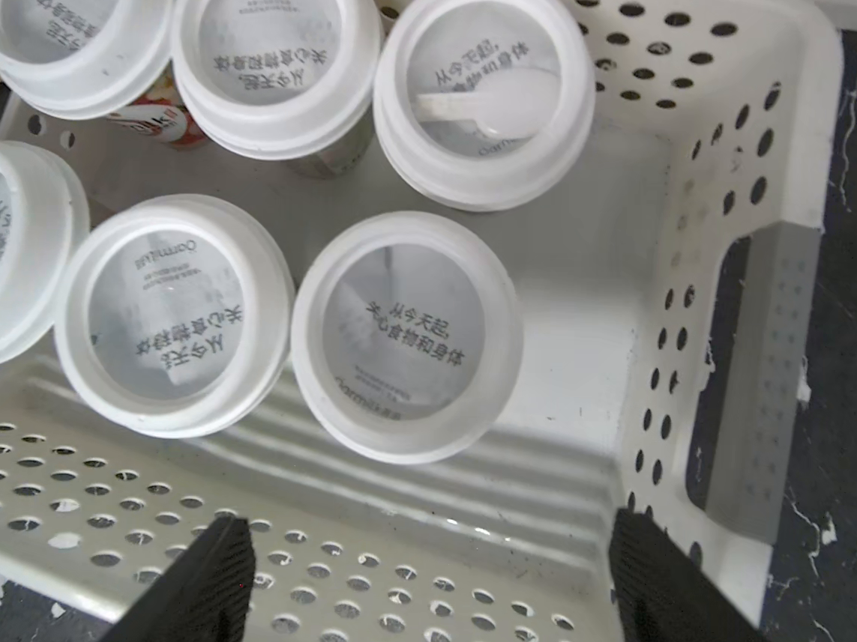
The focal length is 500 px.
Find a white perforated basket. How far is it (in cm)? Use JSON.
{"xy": [432, 573], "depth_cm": 19.2}
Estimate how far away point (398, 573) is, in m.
0.19
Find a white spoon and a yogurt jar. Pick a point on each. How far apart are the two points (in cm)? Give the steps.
White spoon: at (511, 102), depth ≈ 16.0 cm
Yogurt jar: at (406, 351), depth ≈ 15.1 cm
Gap across the image ≈ 7.9 cm
Depth gap = 16.0 - 15.1 = 0.9 cm
Distance = sqrt(gap across the image^2 + depth gap^2) = sqrt(7.9^2 + 0.9^2) = 8.0 cm
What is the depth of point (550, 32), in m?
0.16
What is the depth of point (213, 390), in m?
0.15
